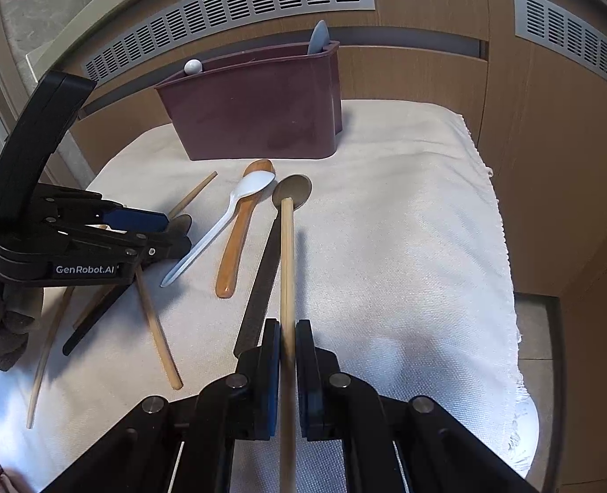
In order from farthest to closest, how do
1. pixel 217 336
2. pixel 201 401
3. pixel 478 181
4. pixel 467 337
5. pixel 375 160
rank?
pixel 375 160 > pixel 478 181 > pixel 217 336 > pixel 467 337 > pixel 201 401

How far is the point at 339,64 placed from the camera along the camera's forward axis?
1.026 ft

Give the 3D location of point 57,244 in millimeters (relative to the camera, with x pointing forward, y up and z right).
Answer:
(91, 2, -117)

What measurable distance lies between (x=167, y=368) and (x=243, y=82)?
9.07 inches

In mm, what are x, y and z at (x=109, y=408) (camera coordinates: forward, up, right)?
(120, -105, -124)

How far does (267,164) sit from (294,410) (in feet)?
0.671

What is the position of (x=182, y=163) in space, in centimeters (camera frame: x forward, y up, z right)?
(30.0, 10.3, -14.7)

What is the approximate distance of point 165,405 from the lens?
0.061 meters

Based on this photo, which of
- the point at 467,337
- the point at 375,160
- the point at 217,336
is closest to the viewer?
the point at 467,337

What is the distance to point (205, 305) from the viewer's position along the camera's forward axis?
165 millimetres

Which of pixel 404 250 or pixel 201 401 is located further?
pixel 404 250

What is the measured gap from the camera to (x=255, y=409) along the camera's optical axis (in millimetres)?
66

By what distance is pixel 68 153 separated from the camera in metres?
0.519

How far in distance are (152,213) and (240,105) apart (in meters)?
0.127

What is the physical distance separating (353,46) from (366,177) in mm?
220

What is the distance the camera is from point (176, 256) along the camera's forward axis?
0.617 feet

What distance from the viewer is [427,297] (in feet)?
0.447

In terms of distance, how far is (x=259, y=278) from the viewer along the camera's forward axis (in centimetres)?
17.1

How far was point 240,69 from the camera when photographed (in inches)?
7.62

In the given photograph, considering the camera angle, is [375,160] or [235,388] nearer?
[235,388]

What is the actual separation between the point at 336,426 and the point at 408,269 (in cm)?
10.7

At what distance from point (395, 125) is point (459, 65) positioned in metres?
0.149
